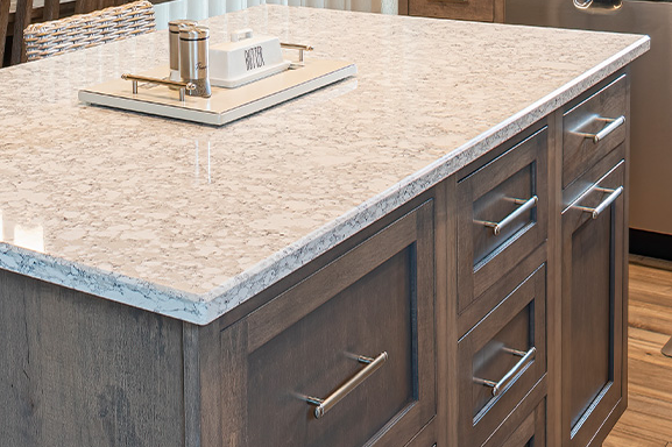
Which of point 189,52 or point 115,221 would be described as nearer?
point 115,221

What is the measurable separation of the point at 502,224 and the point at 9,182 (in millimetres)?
751

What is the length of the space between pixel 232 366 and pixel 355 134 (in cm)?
58

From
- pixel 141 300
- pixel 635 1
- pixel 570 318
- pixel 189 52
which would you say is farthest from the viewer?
pixel 635 1

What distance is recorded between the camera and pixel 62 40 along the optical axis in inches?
102

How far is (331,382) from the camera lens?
1457mm

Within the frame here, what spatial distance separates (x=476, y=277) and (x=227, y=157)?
1.38 feet

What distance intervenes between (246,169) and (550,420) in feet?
2.93

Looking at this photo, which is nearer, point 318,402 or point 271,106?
point 318,402

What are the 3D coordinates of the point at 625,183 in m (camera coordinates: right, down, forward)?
(0.59, -0.08, 2.54)

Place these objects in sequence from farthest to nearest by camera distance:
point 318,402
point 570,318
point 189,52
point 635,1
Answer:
point 635,1
point 570,318
point 189,52
point 318,402

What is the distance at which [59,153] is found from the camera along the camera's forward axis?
1.66m

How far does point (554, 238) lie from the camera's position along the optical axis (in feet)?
6.95

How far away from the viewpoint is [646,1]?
145 inches

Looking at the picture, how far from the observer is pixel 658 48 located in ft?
12.1

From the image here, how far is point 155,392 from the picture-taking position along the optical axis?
1234 mm

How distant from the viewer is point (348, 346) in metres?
1.49

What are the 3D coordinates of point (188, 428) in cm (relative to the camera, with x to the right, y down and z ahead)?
(-15, 20, 121)

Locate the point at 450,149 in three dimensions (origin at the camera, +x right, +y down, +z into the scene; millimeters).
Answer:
(152, -98, 1654)

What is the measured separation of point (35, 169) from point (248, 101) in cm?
38

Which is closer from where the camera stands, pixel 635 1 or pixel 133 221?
pixel 133 221

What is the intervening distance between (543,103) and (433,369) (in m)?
0.48

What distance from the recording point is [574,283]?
2270 millimetres
